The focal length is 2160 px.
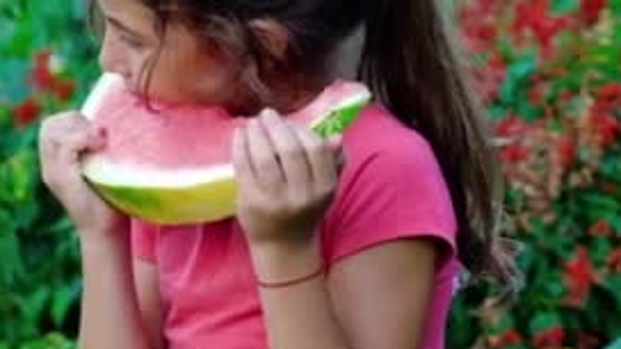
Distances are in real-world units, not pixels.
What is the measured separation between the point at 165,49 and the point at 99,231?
0.25 metres

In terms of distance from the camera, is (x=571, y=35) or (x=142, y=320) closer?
(x=142, y=320)

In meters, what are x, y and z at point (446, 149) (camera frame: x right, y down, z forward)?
(0.15, -0.03, 2.35)

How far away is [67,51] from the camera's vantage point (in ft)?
19.0

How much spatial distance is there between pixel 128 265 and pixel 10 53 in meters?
3.29

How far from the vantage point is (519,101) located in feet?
16.4

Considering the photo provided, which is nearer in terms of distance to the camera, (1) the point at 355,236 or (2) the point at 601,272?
(1) the point at 355,236

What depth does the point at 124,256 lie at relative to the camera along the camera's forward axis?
88.2 inches

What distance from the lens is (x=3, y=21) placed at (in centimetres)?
573

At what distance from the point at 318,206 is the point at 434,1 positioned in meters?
0.42

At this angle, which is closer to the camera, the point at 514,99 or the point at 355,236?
the point at 355,236

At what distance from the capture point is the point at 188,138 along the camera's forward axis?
2.27 meters

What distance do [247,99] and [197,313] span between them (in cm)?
23

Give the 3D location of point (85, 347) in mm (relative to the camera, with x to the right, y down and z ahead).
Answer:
(-235, 181, 2246)

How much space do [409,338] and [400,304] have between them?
35 millimetres

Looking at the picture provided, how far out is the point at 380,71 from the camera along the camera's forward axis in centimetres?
233

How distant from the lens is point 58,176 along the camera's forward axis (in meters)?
2.23

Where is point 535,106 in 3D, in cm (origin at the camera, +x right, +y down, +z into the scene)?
(51, -16, 498)

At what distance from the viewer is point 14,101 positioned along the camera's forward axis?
548 cm

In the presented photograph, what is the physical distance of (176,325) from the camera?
7.39 feet

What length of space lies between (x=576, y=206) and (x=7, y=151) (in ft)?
4.64
